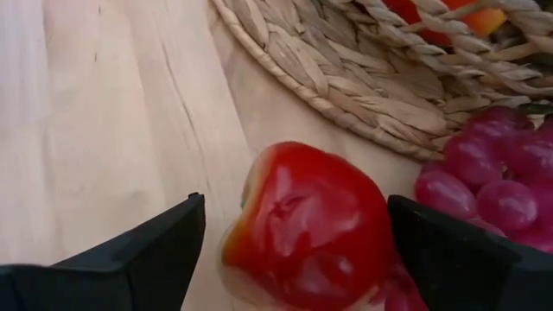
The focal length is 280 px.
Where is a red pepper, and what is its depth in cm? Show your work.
Location: (311, 227)
Edge pixels: (246, 204), (392, 261)
Size in pixels = √((392 - 246)² + (261 - 204)²) = 157 px
True size ≈ 5.2 cm
Depth = focal length × true size / size in pixels = 280 × 5.2 / 157 = 9.3 cm
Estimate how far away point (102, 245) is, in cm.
6.5
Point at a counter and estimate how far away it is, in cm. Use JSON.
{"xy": [104, 111], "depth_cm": 14.8}
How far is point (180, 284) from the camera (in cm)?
8.3
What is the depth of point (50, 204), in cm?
13.0
